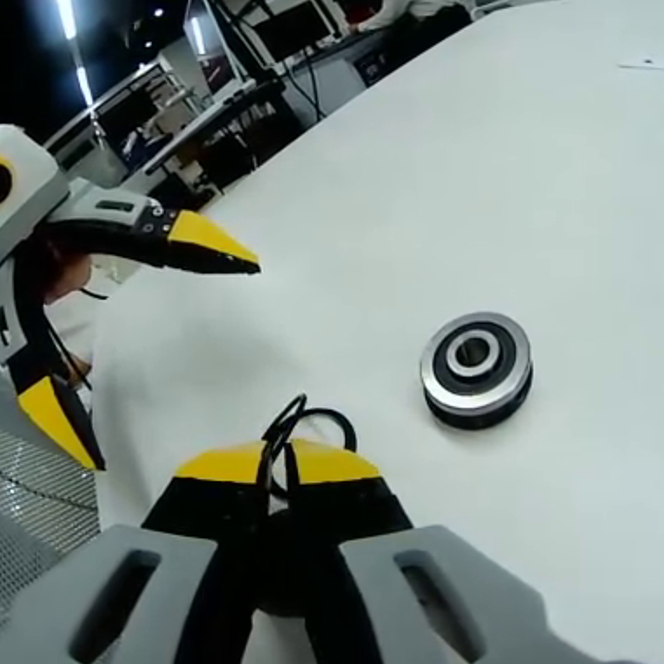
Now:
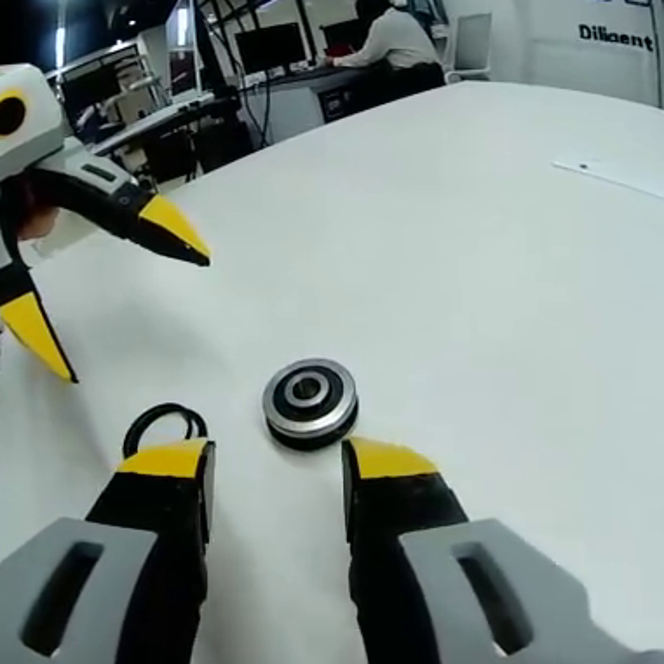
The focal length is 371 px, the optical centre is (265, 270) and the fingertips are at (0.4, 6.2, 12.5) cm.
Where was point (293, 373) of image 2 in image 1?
[452, 336]
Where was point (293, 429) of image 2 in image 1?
[464, 405]
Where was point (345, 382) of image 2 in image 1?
[516, 337]
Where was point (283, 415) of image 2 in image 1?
[449, 390]
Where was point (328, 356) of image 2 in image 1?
[483, 310]
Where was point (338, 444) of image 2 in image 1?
[515, 417]
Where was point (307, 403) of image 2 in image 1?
[476, 371]
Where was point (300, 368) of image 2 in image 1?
[458, 328]
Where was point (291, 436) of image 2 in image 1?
[462, 414]
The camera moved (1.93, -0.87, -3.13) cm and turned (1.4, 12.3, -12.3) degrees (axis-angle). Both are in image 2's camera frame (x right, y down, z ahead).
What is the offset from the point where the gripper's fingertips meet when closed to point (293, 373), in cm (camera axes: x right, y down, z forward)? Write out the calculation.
Same point in image 1: (452, 336)
Lens distortion: too large to triangulate
Depth by eye ≈ 16.4 cm
Right of the camera ≈ 1.3 cm
Down from the camera ≈ 4.7 cm
From the fingertips = (right, down, depth) − fingertips = (1.3, 4.7, 16.4) − (0.4, 6.2, 12.5) = (0.9, -1.5, 3.9) cm
Between the fingers? no
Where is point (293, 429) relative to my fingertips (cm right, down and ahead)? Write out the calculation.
Same point in image 1: (464, 405)
Lens distortion: too large to triangulate
Depth by eye ≈ 14.2 cm
Right of the camera ≈ 1.1 cm
Down from the camera ≈ 6.5 cm
From the fingertips = (right, down, depth) − fingertips = (1.1, 6.5, 14.2) − (0.4, 6.2, 12.5) = (0.7, 0.3, 1.7) cm
Between the fingers? no
